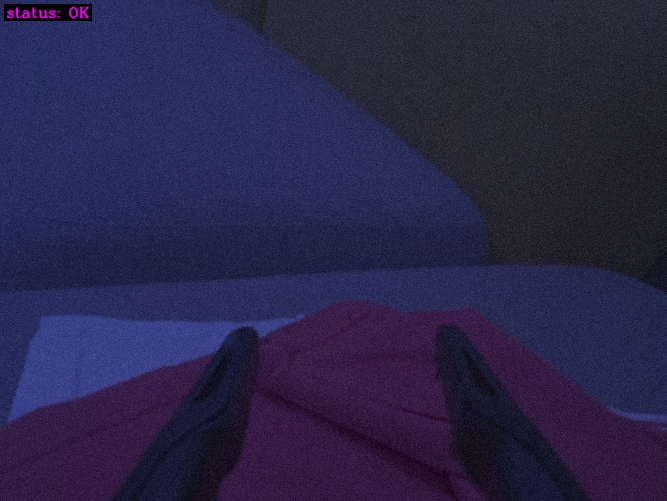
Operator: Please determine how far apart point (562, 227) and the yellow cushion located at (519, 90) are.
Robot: 188 mm
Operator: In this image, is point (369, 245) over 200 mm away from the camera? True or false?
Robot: true
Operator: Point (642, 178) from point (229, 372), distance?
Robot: 647 mm
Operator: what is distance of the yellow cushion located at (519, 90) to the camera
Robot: 613 mm
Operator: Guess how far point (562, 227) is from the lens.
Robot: 592 mm
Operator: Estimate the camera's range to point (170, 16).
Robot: 1039 mm
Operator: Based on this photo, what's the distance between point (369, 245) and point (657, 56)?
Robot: 374 mm
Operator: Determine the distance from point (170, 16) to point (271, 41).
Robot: 241 mm
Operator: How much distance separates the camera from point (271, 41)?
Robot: 1172 mm
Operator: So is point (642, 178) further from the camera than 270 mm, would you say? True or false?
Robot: true
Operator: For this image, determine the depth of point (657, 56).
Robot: 502 mm
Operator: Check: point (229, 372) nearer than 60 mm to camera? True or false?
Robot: false
